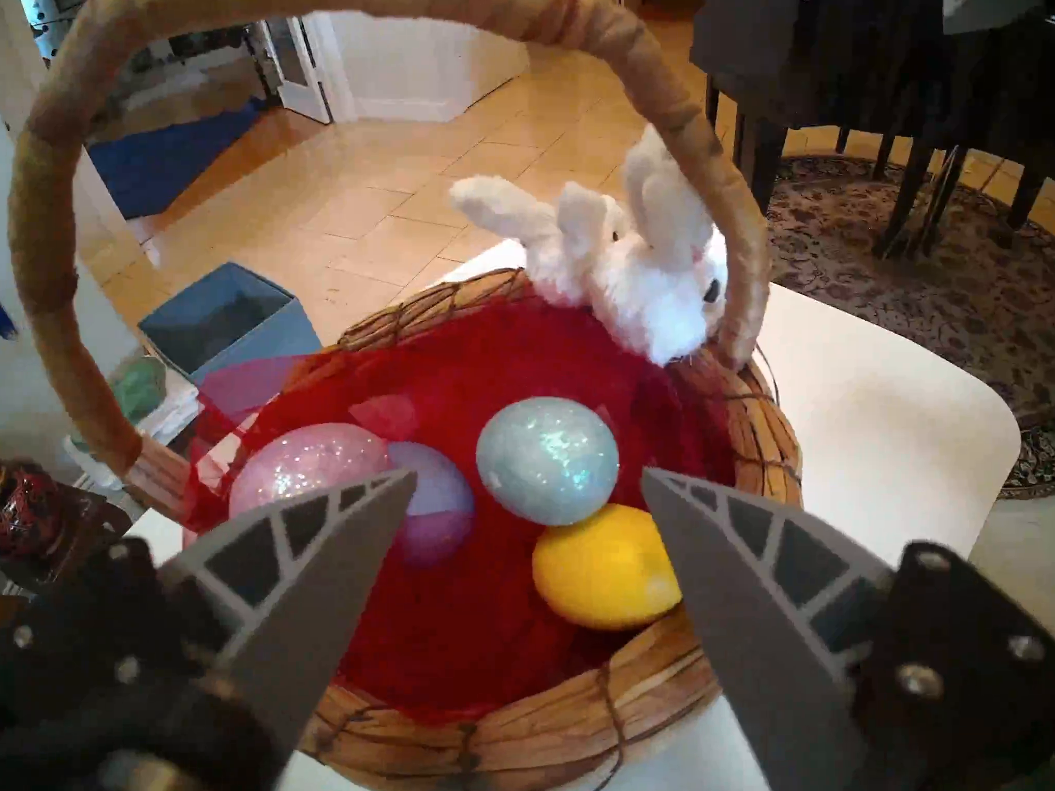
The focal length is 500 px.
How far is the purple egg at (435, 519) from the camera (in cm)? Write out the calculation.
True size ≈ 4.0 cm
Edge pixels: (427, 446), (440, 561)
Apparent size = √((440 − 427)² + (561 − 446)²) = 116 px
Distance from the camera = focal length × true size ÷ apparent size = 500 × 4.0 ÷ 116 = 17.2 cm
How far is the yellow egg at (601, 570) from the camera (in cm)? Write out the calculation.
True size ≈ 3.4 cm
Edge pixels: (582, 521), (625, 628)
Apparent size = √((625 − 582)² + (628 − 521)²) = 115 px
Distance from the camera = focal length × true size ÷ apparent size = 500 × 3.4 ÷ 115 = 14.8 cm
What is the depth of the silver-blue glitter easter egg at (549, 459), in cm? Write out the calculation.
True size ≈ 4.4 cm
Edge pixels: (479, 436), (615, 482)
Apparent size = √((615 − 479)² + (482 − 436)²) = 144 px
Distance from the camera = focal length × true size ÷ apparent size = 500 × 4.4 ÷ 144 = 15.3 cm
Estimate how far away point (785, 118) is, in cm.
106.7
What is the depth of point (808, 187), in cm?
199.9
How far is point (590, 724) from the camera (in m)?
0.122
